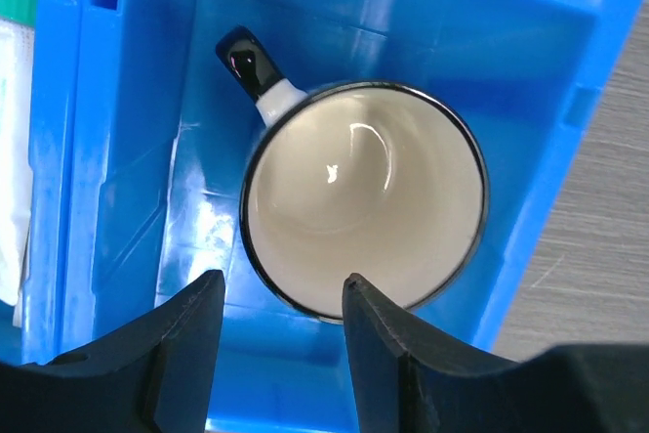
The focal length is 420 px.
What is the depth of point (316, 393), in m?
0.26
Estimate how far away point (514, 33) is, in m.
0.15
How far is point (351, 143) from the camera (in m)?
0.18
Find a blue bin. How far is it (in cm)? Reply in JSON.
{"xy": [510, 51], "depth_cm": 15.4}
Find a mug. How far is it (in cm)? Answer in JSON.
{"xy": [364, 203], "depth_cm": 18.9}
